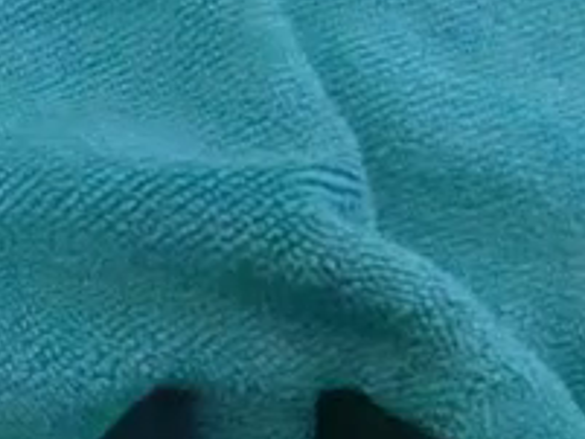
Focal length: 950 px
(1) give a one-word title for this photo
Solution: towel
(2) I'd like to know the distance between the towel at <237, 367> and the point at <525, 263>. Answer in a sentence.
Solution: The real-world distance between the towel at <237, 367> and the point at <525, 263> is approximately 3.8 cm.
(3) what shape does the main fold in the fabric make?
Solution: it's a curvy, bending ridge that runs from the top down to the lower right.
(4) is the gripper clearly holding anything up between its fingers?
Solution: no, its dark fingertips are just over or against the fabric, with nothing clearly pinched between them.
